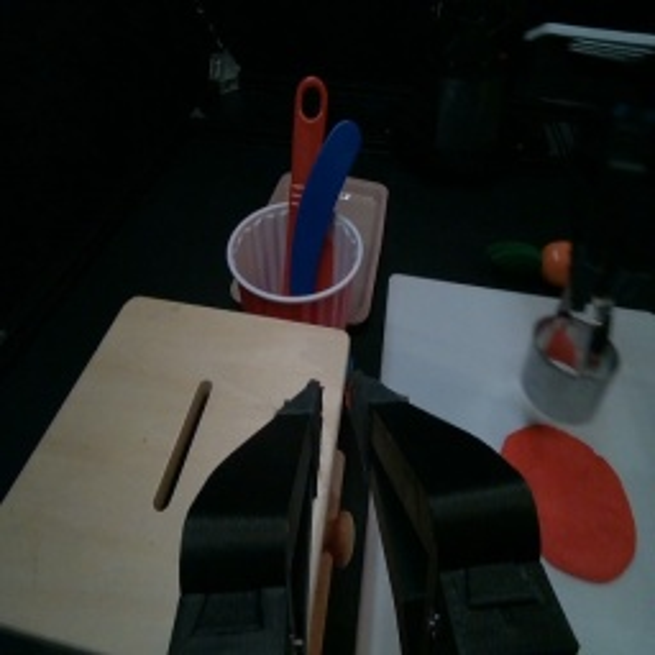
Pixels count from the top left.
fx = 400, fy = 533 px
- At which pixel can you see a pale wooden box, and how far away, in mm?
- (154,474), 189 mm
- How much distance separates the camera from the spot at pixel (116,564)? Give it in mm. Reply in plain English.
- Approximately 166 mm.
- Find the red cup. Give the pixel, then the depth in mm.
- (321,313), 266 mm
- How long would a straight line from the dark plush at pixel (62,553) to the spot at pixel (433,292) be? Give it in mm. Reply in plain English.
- I'd need a view that shows the dark plush, and this one doesn't.
